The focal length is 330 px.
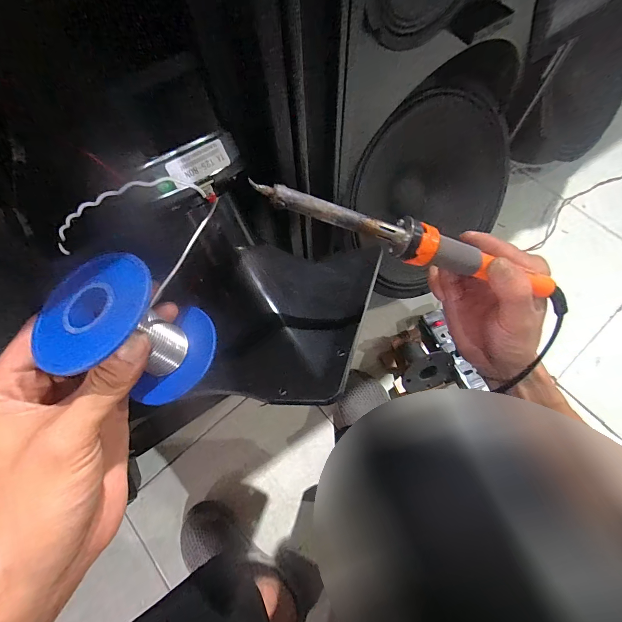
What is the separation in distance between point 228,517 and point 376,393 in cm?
34.7

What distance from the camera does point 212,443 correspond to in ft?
2.167

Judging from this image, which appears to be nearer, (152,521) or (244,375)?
(244,375)

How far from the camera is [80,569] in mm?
165

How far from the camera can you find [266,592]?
0.494m

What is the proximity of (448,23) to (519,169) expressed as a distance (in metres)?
0.668

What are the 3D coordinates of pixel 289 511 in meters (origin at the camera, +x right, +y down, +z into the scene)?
(-0.040, 0.373, 0.621)

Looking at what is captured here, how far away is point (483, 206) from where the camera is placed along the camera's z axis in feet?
2.168

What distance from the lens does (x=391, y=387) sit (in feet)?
2.242

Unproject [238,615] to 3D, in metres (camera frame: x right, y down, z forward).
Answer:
(-0.090, 0.378, 0.414)

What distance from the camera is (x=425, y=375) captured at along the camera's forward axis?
639mm

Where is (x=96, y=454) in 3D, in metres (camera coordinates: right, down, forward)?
(-0.101, 0.067, 0.157)

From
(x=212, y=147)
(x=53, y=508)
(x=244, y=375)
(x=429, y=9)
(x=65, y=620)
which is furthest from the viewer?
(x=65, y=620)

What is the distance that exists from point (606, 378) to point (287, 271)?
1177 mm

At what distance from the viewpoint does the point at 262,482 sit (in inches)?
25.16

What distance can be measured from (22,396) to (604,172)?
1.218 m

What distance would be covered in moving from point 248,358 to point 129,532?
0.585m

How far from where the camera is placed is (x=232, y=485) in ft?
2.086

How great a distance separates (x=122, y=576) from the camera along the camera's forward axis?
1.898 feet

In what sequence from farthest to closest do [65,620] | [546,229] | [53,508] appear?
[546,229], [65,620], [53,508]

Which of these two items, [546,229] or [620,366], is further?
[620,366]

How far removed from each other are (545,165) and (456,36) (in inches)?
25.31
